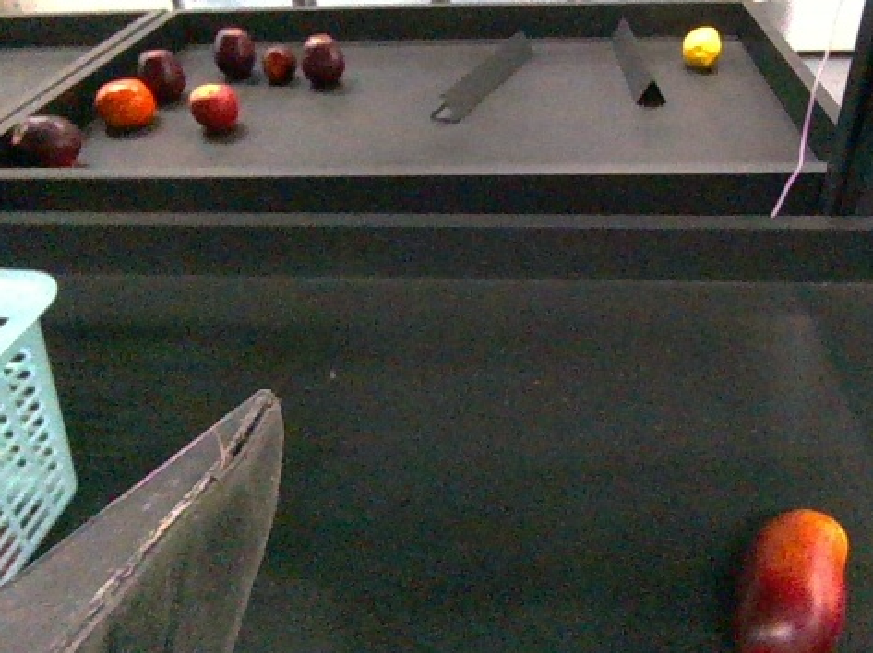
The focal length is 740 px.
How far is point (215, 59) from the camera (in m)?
1.432
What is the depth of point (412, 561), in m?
0.532
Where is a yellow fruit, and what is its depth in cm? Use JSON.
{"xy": [700, 47], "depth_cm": 132.1}
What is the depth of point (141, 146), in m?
1.112
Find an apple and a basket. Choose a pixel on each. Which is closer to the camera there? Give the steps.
Apple: pixel (213, 102), depth: about 113.7 cm
Basket: pixel (2, 478), depth: about 48.3 cm
Comparison: 48.3 < 113.7
Answer: basket
